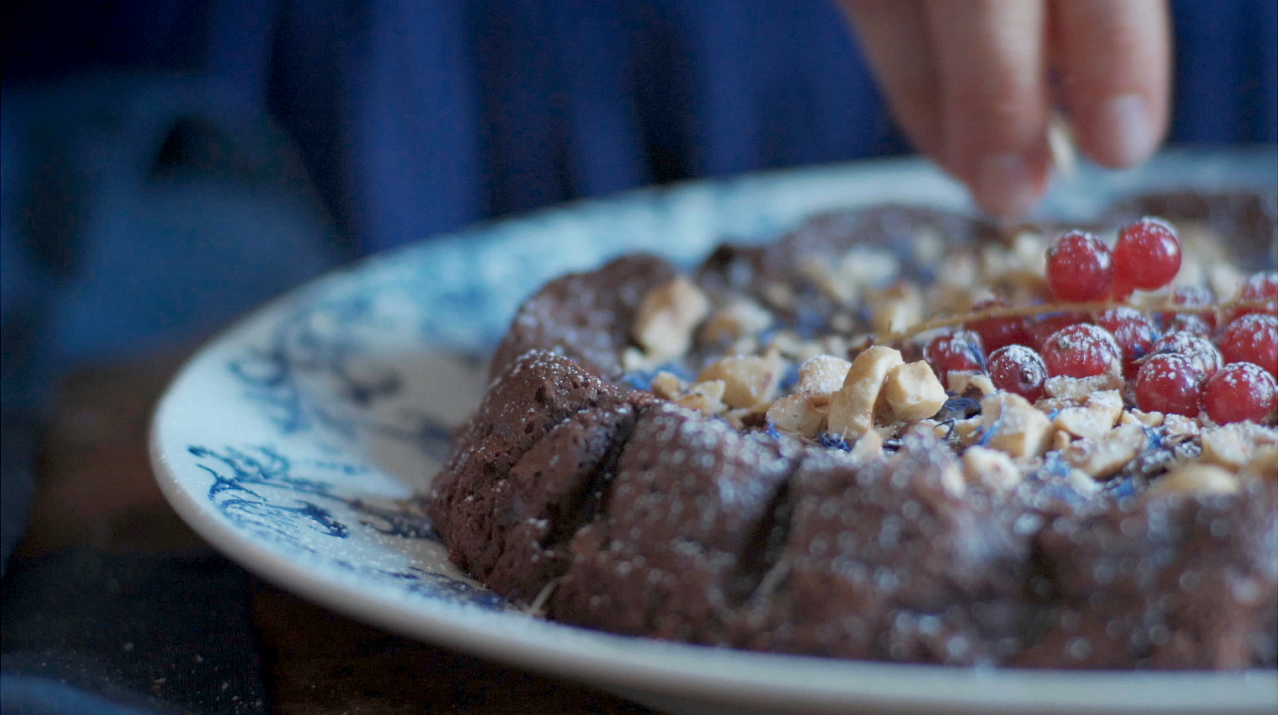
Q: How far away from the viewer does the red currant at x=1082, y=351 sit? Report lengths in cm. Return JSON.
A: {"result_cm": 19.0}
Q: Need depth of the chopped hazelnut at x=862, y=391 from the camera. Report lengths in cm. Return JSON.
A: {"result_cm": 18.2}
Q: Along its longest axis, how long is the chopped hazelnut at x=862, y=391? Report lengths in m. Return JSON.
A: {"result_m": 0.011}
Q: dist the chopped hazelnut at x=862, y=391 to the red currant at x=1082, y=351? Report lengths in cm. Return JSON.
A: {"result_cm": 2.9}
